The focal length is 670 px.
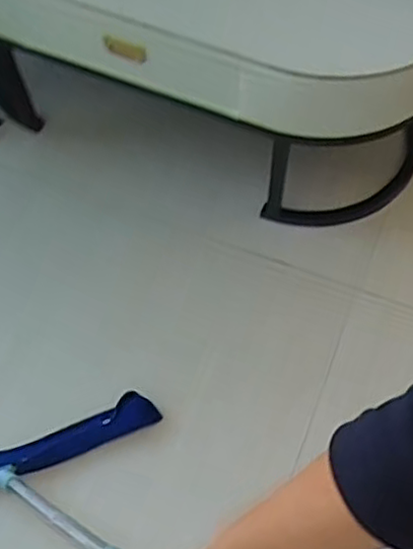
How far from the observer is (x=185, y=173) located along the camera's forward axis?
1373 millimetres

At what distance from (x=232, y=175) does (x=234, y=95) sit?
0.241m

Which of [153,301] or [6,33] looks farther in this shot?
[153,301]

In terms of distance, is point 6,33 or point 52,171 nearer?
point 6,33

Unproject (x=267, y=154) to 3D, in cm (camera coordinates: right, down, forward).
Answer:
(11.8, -22.8, 129.8)

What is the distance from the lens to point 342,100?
106.7cm

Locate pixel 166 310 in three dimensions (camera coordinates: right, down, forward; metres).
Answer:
(-0.084, 0.079, 1.454)

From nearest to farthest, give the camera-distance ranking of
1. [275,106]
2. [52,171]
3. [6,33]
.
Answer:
1. [275,106]
2. [6,33]
3. [52,171]

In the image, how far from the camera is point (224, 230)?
54.88 inches

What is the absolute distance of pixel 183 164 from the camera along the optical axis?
1.369 m

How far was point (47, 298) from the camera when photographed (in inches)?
56.86

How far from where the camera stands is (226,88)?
3.677 feet

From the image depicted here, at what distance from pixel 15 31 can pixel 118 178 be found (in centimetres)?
31.7

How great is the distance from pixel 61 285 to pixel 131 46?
1.745 ft

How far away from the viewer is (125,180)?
4.598 feet

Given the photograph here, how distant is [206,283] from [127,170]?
280mm

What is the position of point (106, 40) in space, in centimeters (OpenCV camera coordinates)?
(-16.1, -38.2, 115.4)

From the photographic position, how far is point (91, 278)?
1.448 meters

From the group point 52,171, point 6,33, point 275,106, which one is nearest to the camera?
point 275,106

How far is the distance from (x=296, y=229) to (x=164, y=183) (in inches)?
11.18

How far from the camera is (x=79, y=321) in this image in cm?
145.7

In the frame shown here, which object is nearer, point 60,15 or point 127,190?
point 60,15

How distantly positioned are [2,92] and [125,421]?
0.876 metres
